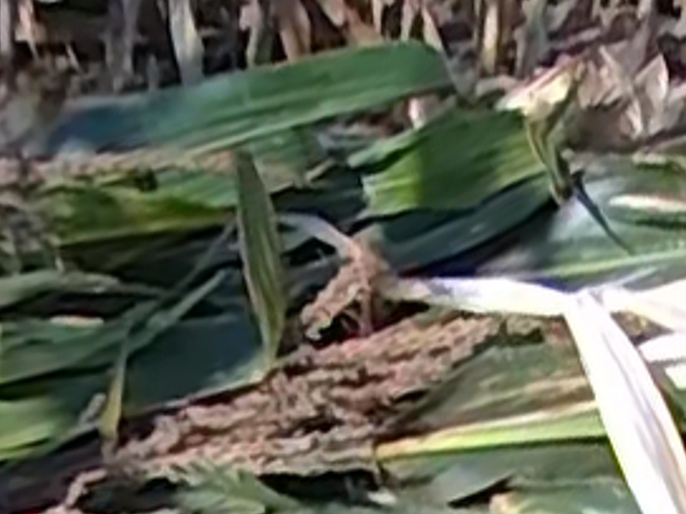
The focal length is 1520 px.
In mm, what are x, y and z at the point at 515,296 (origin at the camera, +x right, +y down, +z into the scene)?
(118, 27, 1033)

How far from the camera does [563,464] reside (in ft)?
3.220

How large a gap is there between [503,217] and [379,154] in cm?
16.1

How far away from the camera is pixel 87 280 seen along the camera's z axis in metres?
1.041

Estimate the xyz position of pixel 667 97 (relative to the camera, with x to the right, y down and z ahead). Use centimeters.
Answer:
(61.1, -30.3, 282.3)

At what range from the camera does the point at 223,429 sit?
0.913 m

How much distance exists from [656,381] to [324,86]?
411 millimetres

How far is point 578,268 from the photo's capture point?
1163 millimetres

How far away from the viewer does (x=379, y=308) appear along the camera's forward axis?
39.51 inches

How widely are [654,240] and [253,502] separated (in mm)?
402

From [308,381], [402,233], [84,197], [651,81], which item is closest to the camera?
[308,381]

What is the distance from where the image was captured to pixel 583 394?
1.005 m

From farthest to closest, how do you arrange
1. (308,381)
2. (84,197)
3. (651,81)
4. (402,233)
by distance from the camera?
1. (651,81)
2. (402,233)
3. (84,197)
4. (308,381)

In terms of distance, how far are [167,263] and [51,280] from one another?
0.083 metres

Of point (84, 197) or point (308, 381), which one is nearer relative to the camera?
point (308, 381)

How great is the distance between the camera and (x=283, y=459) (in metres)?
0.916

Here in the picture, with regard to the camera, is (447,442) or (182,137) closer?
(447,442)

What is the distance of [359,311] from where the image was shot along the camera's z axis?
988mm

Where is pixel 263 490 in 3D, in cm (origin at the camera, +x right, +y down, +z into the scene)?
(-4.7, 13.9, 91.3)

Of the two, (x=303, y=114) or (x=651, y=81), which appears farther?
(x=651, y=81)

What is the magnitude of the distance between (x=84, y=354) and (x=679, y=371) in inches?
14.74

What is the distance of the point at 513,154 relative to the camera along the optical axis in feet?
3.948

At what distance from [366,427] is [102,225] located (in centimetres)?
24.7
